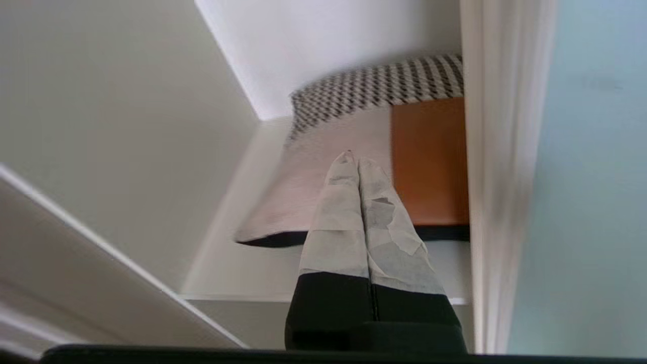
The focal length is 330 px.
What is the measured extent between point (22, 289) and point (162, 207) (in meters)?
0.179

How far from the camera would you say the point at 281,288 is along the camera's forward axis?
48.2 centimetres

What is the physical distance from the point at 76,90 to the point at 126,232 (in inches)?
7.48

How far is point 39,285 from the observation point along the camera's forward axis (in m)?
0.370

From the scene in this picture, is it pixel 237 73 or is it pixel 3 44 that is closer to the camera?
pixel 3 44

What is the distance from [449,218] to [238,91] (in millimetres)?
513

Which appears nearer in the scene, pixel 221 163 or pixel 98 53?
pixel 98 53

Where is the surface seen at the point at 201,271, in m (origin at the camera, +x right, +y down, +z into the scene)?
(-0.208, 0.147, 0.544)

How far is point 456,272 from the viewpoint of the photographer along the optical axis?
1.324ft

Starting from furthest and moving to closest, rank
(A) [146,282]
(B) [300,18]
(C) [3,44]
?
1. (B) [300,18]
2. (A) [146,282]
3. (C) [3,44]

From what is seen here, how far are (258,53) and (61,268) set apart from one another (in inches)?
19.53

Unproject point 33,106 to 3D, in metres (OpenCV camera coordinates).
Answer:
(-0.321, -0.085, 0.350)

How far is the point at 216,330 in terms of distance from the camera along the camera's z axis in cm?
59.2

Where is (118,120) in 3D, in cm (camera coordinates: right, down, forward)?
(-28.0, -8.6, 43.4)

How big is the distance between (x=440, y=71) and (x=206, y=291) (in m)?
0.538

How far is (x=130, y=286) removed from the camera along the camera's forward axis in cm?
45.2

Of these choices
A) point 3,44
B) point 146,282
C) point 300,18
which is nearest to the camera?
point 3,44

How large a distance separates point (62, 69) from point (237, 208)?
0.344m

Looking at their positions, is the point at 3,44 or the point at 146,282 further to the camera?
the point at 146,282

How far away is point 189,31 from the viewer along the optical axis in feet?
1.859

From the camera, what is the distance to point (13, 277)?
1.159ft

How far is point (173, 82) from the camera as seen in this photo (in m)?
0.525

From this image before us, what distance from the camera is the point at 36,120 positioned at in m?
0.352
